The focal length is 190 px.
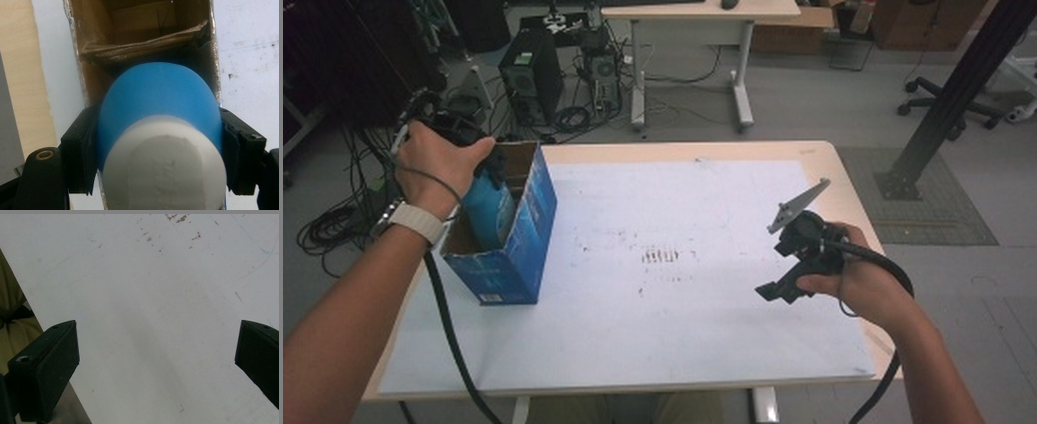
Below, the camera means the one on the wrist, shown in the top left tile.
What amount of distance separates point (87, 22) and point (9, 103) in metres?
1.136

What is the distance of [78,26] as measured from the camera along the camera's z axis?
0.494ft

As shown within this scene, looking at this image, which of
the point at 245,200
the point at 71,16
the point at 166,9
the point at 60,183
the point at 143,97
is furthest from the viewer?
the point at 245,200

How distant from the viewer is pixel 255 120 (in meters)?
0.304

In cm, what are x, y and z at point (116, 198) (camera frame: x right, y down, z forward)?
(-0.8, 3.1, 6.3)

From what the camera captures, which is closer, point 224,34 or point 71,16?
point 71,16

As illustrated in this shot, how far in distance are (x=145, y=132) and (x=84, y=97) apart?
100 mm

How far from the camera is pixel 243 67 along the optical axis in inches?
11.66

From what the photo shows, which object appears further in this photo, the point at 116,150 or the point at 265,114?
the point at 265,114

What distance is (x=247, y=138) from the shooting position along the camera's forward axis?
0.075 meters

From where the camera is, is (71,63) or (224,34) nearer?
(224,34)

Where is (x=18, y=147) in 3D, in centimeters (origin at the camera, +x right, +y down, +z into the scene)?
(-71.8, 24.9, 109.2)

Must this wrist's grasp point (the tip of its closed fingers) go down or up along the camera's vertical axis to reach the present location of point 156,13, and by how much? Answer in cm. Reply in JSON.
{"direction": "up", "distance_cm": 14.9}

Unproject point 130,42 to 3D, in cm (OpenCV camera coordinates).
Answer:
(-1.5, -9.9, 30.0)

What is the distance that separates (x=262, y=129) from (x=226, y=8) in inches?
7.73

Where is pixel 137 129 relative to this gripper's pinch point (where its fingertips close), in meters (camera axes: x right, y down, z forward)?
(-0.008, 0.001, -0.049)

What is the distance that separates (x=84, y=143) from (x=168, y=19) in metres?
0.271

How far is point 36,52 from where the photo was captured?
335 mm

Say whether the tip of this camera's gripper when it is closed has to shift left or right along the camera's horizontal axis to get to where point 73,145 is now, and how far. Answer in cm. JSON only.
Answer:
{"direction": "left", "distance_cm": 3.2}

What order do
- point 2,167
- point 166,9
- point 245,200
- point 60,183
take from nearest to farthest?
point 60,183 < point 166,9 < point 245,200 < point 2,167

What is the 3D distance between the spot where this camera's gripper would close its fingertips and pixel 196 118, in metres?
0.038

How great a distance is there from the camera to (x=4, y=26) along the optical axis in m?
0.338

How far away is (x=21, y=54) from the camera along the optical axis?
0.340 meters

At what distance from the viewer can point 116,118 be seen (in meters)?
0.080

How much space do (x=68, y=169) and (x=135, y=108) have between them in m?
0.036

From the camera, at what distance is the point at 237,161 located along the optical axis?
7.8cm
